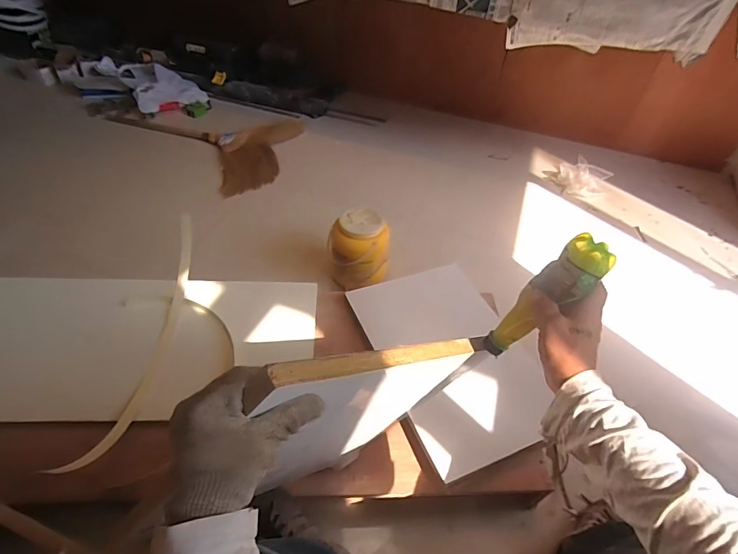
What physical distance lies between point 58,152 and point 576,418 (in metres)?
1.958

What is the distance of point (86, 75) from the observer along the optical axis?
1747 millimetres

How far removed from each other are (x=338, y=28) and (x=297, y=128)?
426 millimetres

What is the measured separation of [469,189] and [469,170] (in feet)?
0.301

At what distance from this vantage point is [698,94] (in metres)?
1.663

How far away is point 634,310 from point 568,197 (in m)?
0.477

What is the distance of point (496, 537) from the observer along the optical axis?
855mm

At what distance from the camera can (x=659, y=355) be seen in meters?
1.517

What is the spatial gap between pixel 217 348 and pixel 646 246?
137.9 centimetres

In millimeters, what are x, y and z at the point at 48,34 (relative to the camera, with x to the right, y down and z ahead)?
(-1466, -1109, 1916)

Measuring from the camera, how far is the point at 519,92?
1.876 meters

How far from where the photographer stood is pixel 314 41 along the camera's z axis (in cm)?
170.0

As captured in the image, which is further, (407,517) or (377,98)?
(377,98)

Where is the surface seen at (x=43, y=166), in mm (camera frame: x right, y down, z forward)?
(-1221, -414, 1569)

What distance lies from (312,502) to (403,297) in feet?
1.614

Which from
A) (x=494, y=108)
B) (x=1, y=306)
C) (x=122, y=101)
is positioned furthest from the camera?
(x=494, y=108)

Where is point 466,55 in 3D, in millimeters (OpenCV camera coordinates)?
(416, -941, 1784)

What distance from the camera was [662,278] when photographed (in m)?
1.427

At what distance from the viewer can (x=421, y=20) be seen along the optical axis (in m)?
1.710

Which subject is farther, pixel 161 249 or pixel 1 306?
pixel 161 249

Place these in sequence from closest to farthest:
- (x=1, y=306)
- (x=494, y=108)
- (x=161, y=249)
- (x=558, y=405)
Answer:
(x=558, y=405)
(x=1, y=306)
(x=161, y=249)
(x=494, y=108)

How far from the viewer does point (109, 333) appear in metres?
0.911
